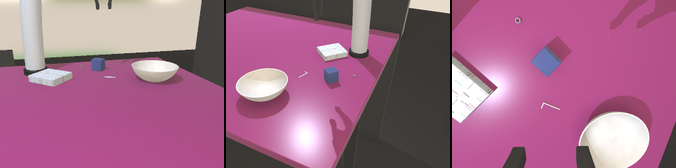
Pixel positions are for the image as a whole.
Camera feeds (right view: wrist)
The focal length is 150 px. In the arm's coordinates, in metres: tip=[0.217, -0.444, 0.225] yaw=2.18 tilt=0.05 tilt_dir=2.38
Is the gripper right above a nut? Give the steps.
Nut: at (516, 21)
Spot straight below the gripper: (554, 74)
Gap right in the picture ≈ -0.070 m
Gap up in the picture ≈ 0.107 m
Picture right, in the arm's axes = (cos(yaw), sin(yaw)) = (cos(2.18), sin(2.18)) = (-0.572, 0.820)
Picture up, in the arm's axes = (-sin(yaw), cos(yaw)) = (-0.820, -0.572)
Move = gap right × picture right + gap up × picture up = -0.070 × (-0.572, 0.820) + 0.107 × (-0.820, -0.572) = (-0.048, -0.119) m
New position = tip + move = (0.217, -0.444) + (-0.048, -0.119) = (0.169, -0.563) m
Distance to move = √((-0.048)² + (-0.119)²) = 0.128 m
Lined up (within 0.02 m)? 0.128 ≥ 0.02, so no
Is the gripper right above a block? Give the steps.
Block: at (546, 61)
Spot straight below the gripper: (554, 74)
Gap right in the picture ≈ -0.013 m
Gap up in the picture ≈ 0.036 m
Picture right, in the arm's axes = (cos(yaw), sin(yaw)) = (cos(2.18), sin(2.18)) = (-0.572, 0.820)
Picture up, in the arm's axes = (-sin(yaw), cos(yaw)) = (-0.820, -0.572)
Move = gap right × picture right + gap up × picture up = -0.013 × (-0.572, 0.820) + 0.036 × (-0.820, -0.572) = (-0.022, -0.031) m
New position = tip + move = (0.217, -0.444) + (-0.022, -0.031) = (0.195, -0.475) m
Distance to move = √((-0.022)² + (-0.031)²) = 0.038 m
Lined up (within 0.02 m)? 0.038 ≥ 0.02, so no
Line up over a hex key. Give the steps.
Hex key: at (549, 105)
Spot straight below the gripper: (554, 74)
Gap right in the picture ≈ -0.013 m
Gap up in the picture ≈ -0.074 m
Picture right, in the arm's axes = (cos(yaw), sin(yaw)) = (cos(2.18), sin(2.18)) = (-0.572, 0.820)
Picture up, in the arm's axes = (-sin(yaw), cos(yaw)) = (-0.820, -0.572)
Move = gap right × picture right + gap up × picture up = -0.013 × (-0.572, 0.820) + (-0.074) × (-0.820, -0.572) = (0.068, 0.032) m
New position = tip + move = (0.217, -0.444) + (0.068, 0.032) = (0.285, -0.412) m
Distance to move = √(0.068² + 0.032²) = 0.075 m
Lined up to begin with (within 0.02 m)? 0.075 ≥ 0.02, so no
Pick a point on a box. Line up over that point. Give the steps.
Box: at (466, 91)
Spot straight below the gripper: (554, 74)
Gap right in the picture ≈ -0.181 m
Gap up in the picture ≈ -0.027 m
Picture right, in the arm's axes = (cos(yaw), sin(yaw)) = (cos(2.18), sin(2.18)) = (-0.572, 0.820)
Picture up, in the arm's axes = (-sin(yaw), cos(yaw)) = (-0.820, -0.572)
Move = gap right × picture right + gap up × picture up = -0.181 × (-0.572, 0.820) + (-0.027) × (-0.820, -0.572) = (0.126, -0.133) m
New position = tip + move = (0.217, -0.444) + (0.126, -0.133) = (0.343, -0.577) m
Distance to move = √(0.126² + (-0.133)²) = 0.183 m
Lined up to begin with (within 0.02 m)? 0.183 ≥ 0.02, so no
